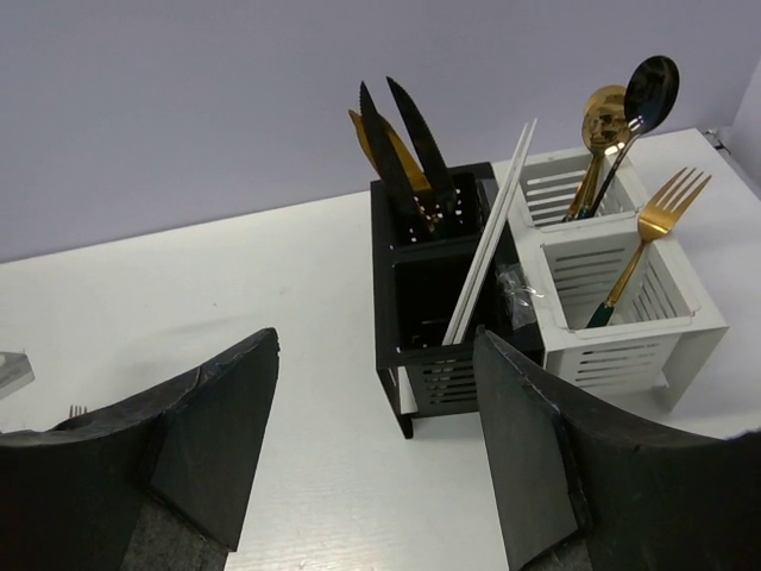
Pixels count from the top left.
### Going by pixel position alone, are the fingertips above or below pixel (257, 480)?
above

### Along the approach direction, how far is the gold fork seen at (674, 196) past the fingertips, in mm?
174 millimeters

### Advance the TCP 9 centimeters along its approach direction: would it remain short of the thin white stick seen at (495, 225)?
yes

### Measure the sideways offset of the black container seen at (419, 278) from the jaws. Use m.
0.027 meters to the right

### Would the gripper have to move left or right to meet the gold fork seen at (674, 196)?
right

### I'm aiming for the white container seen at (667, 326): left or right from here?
right

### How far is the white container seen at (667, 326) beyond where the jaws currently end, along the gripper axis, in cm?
8.2 centimeters

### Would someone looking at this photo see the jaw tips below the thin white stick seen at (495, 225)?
yes

